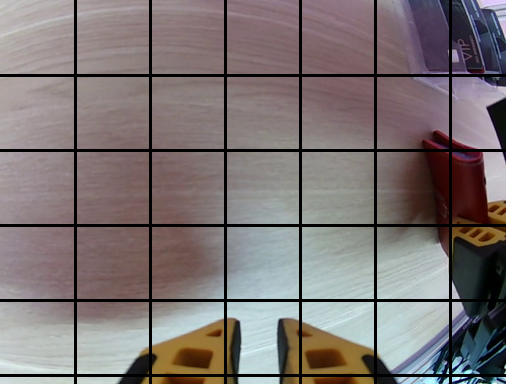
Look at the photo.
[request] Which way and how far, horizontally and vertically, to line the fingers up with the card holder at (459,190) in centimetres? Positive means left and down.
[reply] (-13.8, -2.4)
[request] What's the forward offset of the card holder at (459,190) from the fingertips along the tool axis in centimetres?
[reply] 6.7
